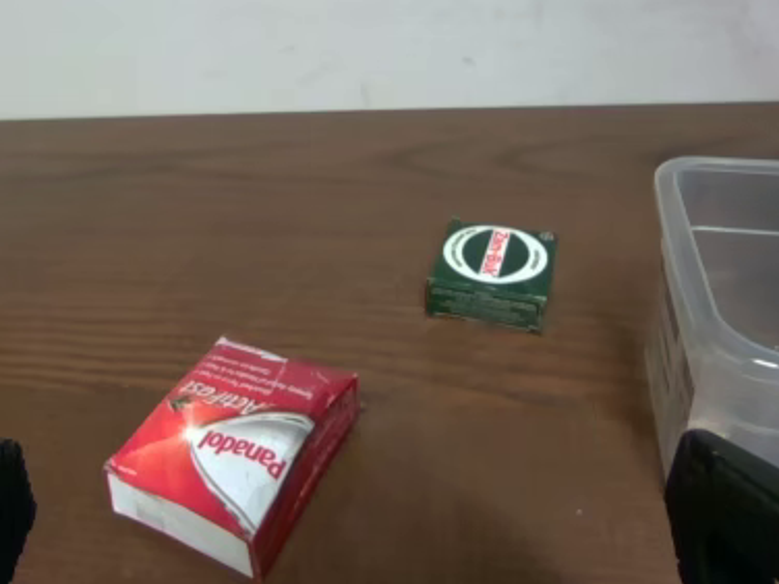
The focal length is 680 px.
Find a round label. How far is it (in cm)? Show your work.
Pixel: (496, 253)
Edge pixels: (444, 254), (547, 254)
Apparent size = 547 - 444 = 103 px
Real size ≈ 5.6 cm
Distance from the camera = focal length · real size / apparent size = 680 · 5.6 / 103 = 37.0 cm
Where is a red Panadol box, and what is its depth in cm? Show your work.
Pixel: (214, 471)
Edge pixels: (175, 536), (279, 357)
Apparent size = √((279 - 175)² + (536 - 357)²) = 207 px
Real size ≈ 8.2 cm
Distance from the camera = focal length · real size / apparent size = 680 · 8.2 / 207 = 26.9 cm
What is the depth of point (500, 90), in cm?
59.3
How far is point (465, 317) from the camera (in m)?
0.364
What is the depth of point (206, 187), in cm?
52.1
